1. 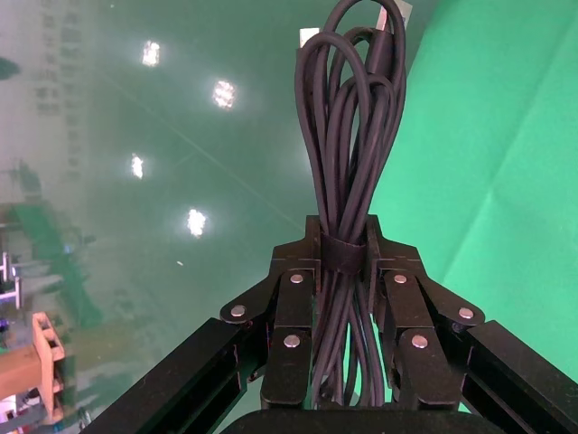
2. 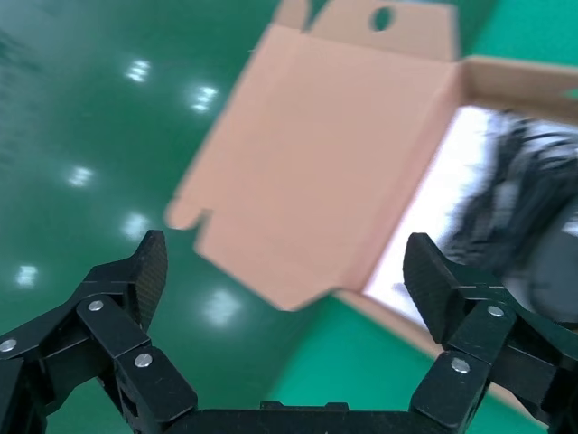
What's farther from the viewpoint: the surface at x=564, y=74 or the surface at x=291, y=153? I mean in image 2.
surface at x=291, y=153
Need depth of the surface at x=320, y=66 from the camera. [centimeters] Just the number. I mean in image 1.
13.9
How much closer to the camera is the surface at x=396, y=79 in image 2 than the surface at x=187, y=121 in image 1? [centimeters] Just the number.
21.7
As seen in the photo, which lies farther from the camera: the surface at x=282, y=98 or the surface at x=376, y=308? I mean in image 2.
surface at x=282, y=98
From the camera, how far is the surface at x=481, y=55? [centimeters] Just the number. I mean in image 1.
29.0
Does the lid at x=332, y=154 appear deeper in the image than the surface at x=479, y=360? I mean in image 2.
Yes.
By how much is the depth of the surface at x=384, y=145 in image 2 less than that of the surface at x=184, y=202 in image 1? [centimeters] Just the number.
27.8
